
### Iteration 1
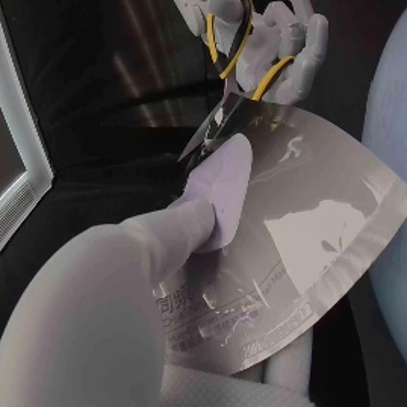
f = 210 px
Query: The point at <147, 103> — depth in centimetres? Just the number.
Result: 119.6
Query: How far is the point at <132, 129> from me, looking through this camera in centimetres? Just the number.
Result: 128.3

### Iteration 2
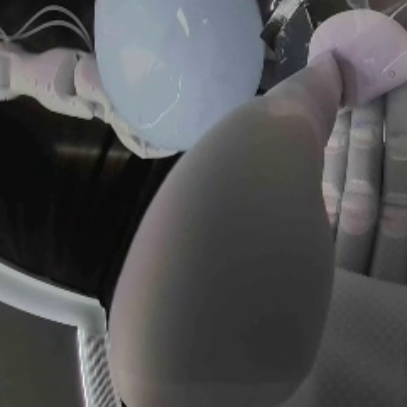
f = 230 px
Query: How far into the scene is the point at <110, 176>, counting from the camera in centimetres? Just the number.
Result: 150.1
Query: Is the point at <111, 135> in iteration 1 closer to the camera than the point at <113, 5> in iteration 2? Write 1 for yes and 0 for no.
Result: 0
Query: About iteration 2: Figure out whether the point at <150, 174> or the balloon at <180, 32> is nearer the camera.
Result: balloon at <180, 32>
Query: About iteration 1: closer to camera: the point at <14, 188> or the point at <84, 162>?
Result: point at <14, 188>
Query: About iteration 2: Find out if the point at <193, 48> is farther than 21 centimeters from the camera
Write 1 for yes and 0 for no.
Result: 0
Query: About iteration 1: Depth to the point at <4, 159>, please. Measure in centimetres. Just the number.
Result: 95.7
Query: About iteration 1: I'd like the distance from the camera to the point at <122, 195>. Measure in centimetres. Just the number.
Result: 119.1
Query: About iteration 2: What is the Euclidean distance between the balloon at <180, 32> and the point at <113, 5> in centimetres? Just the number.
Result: 6.3
